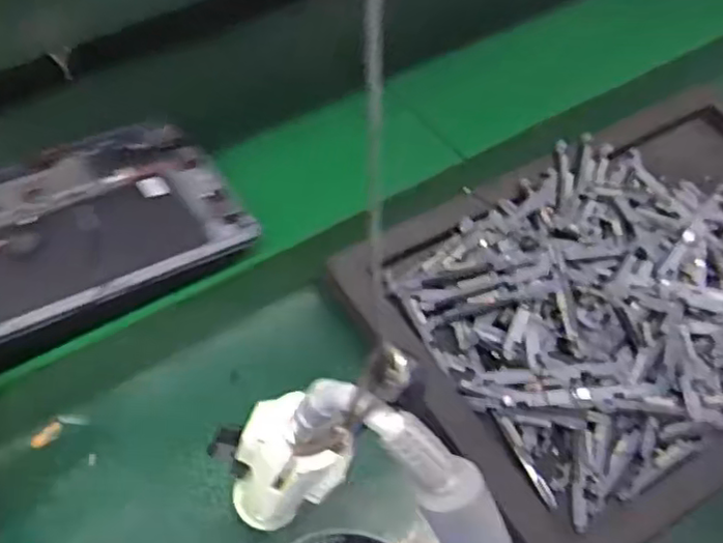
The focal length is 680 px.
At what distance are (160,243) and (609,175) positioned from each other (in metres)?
0.372

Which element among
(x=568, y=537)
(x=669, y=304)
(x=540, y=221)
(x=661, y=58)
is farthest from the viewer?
(x=661, y=58)

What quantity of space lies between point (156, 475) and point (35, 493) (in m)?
0.080

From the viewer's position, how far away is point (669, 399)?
1.528ft

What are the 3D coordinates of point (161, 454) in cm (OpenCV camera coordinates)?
(-13.8, 12.6, 44.5)

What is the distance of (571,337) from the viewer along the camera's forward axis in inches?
18.76

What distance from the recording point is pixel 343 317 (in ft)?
1.719

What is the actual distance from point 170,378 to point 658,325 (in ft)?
1.106

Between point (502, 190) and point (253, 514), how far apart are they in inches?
13.28

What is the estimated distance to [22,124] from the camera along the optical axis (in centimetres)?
65.3

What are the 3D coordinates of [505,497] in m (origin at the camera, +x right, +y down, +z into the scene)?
(0.090, 0.145, 0.434)

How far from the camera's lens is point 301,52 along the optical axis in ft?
2.889

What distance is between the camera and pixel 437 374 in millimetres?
483

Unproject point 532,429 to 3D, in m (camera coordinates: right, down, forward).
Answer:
(0.112, 0.107, 0.465)

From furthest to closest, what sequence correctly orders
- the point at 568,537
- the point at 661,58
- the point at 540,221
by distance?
the point at 661,58 > the point at 540,221 > the point at 568,537

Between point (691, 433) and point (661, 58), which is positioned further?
point (661, 58)

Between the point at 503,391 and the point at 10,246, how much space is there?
371 mm

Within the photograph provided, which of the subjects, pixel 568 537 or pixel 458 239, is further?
pixel 458 239

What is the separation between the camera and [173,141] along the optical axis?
1.931ft

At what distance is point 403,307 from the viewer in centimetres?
51.2

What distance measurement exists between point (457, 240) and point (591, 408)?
6.17 inches

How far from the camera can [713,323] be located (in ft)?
1.617
